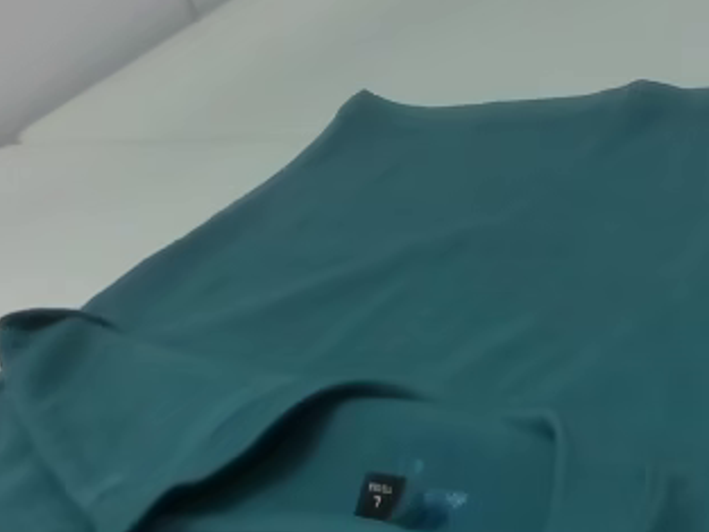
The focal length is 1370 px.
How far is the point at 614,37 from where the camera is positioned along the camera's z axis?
0.715m

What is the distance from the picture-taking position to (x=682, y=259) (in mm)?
475

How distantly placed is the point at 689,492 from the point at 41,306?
1.320 feet

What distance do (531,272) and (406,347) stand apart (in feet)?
0.186

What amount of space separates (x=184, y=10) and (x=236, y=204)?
47.2 cm

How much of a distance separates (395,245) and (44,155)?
0.426 m

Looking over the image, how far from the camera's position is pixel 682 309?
444mm

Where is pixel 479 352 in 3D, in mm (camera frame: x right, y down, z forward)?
(43, 30, 470)

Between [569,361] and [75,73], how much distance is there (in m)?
0.707

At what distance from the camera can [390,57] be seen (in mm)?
841

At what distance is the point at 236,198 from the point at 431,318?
239 millimetres

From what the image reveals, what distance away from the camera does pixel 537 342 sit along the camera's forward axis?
1.512 feet

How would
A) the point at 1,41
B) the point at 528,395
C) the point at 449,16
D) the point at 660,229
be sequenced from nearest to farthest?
the point at 528,395
the point at 660,229
the point at 449,16
the point at 1,41

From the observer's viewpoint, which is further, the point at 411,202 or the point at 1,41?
the point at 1,41

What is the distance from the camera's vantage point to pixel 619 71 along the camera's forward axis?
670mm

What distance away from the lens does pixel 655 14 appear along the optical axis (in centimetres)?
72.5

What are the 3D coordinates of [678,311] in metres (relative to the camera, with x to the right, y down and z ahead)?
(0.106, 0.015, 0.444)

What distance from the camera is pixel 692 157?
0.550 m

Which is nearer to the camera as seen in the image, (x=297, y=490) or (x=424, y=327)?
(x=297, y=490)

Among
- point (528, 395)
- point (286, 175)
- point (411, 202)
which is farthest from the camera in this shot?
point (286, 175)

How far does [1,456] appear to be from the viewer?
0.541 meters

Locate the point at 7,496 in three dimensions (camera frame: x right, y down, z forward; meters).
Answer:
(-0.126, 0.085, 0.510)

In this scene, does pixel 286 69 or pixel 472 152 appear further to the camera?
pixel 286 69
